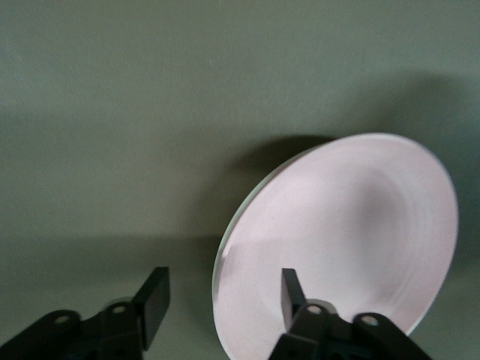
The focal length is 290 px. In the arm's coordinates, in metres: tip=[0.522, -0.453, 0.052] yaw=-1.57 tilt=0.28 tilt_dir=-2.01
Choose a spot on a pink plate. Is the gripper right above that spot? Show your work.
Pink plate: at (357, 214)
Spot straight below the gripper: (218, 278)
Error right in the picture ≈ 0.109 m
Error up in the picture ≈ 0.026 m
Picture right, in the arm's axes = (cos(yaw), sin(yaw)) = (cos(-1.57), sin(-1.57)) = (0.001, -1.000)
Picture up, in the arm's axes = (-sin(yaw), cos(yaw)) = (1.000, 0.001)
Move = error right × picture right + error up × picture up = 0.109 × (0.001, -1.000) + 0.026 × (1.000, 0.001) = (0.026, -0.109) m
Goal = tip + move = (0.522, -0.453) + (0.026, -0.109) = (0.548, -0.562) m
Distance to move = √(0.026² + (-0.109)²) = 0.112 m
Lined up (within 0.02 m)? 0.112 ≥ 0.02, so no
